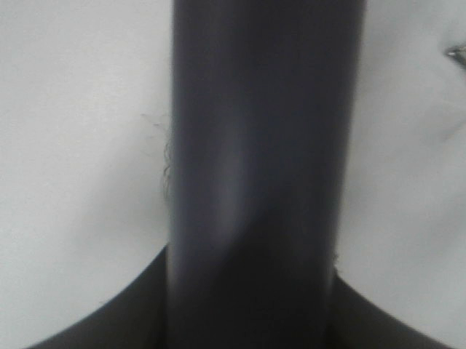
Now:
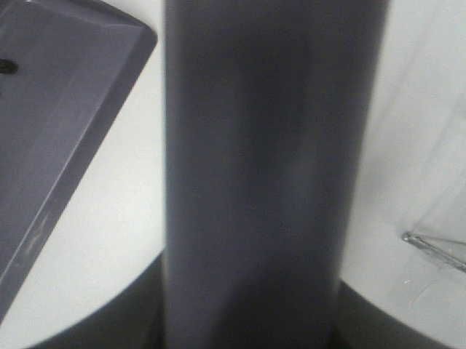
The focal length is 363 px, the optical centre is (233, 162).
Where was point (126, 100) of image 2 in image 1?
out of view
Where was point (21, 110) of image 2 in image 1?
out of view
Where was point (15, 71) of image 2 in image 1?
out of view
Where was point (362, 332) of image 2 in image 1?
on the gripper
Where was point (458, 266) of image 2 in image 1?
out of view
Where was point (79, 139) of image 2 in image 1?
out of view
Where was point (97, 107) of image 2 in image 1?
out of view
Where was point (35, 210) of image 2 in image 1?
out of view
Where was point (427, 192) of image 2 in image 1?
out of view
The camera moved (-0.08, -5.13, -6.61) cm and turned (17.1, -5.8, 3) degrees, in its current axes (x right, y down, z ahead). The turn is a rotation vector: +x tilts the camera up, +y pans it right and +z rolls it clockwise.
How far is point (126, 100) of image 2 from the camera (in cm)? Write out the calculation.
In image 1: out of view, so can't triangulate
Depth by eye ~ 21.6 cm
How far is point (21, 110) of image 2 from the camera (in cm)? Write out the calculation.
In image 1: out of view, so can't triangulate
Depth by eye ~ 21.3 cm
